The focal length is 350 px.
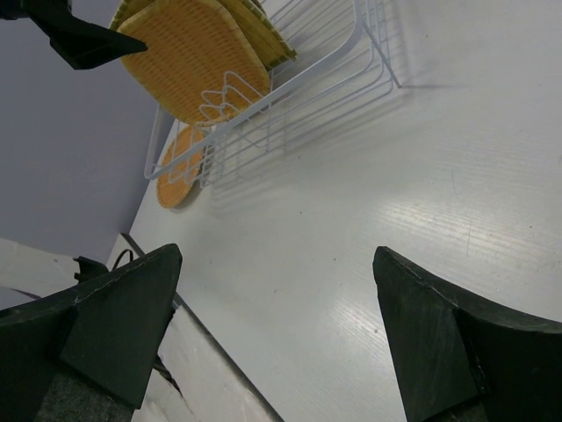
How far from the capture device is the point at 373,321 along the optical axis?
32.3 centimetres

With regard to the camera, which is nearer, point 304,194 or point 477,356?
point 477,356

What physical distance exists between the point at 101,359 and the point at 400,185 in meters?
0.31

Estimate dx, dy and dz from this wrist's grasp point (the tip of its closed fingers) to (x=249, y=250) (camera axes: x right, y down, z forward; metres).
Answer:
(-0.049, 0.039, 0.337)

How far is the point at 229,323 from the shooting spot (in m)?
0.47

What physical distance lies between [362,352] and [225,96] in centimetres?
41.6

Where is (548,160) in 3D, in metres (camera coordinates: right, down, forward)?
(0.198, -0.037, 0.259)

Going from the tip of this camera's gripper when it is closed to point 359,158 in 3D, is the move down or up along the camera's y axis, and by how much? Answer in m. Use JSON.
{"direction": "up", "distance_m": 0.076}

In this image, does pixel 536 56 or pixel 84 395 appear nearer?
pixel 84 395

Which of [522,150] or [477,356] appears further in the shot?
[522,150]

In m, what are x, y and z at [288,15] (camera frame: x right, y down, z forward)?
(0.001, -0.336, 0.593)

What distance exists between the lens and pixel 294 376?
1.213 ft

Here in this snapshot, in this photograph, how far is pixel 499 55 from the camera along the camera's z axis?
1.013 ft

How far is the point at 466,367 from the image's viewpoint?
0.229 feet

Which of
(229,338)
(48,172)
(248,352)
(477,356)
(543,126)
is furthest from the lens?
(48,172)

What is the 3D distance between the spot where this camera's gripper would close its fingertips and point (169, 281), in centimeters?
4.5

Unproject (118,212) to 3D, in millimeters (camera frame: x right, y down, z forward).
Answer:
(-425, 7, 857)

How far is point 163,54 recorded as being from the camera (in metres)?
0.51

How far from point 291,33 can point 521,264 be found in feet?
1.61

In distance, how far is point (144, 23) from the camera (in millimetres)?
460

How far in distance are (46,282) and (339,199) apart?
0.45 metres

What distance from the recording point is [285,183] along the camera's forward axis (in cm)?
47.2

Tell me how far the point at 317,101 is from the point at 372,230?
0.21 metres

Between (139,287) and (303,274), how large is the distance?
30.5 centimetres

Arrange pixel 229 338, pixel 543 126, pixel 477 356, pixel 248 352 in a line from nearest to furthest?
pixel 477 356, pixel 543 126, pixel 248 352, pixel 229 338

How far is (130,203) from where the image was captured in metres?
0.87

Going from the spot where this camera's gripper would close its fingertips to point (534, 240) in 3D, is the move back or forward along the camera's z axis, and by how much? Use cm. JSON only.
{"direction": "forward", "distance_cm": 10.2}
